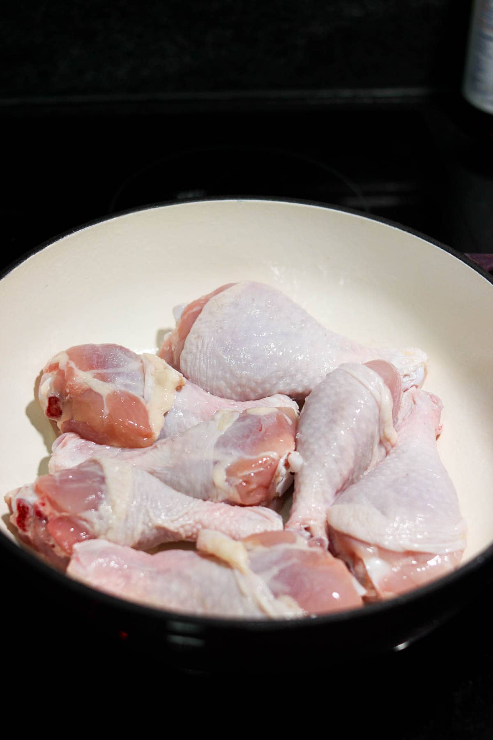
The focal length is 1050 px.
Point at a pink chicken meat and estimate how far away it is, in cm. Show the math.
Position in the image: (222, 576)
Endpoints: (67, 570), (355, 585)
Size in the image = sqrt((355 - 67)**2 + (585 - 570)**2) = 288 px
Real size ~ 13.0 cm
Depth = focal length * real size / size in the image = 1050 * 13.0 / 288 = 47.4 cm
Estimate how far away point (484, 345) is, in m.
0.594
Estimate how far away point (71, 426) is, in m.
0.564
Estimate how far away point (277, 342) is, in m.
0.592
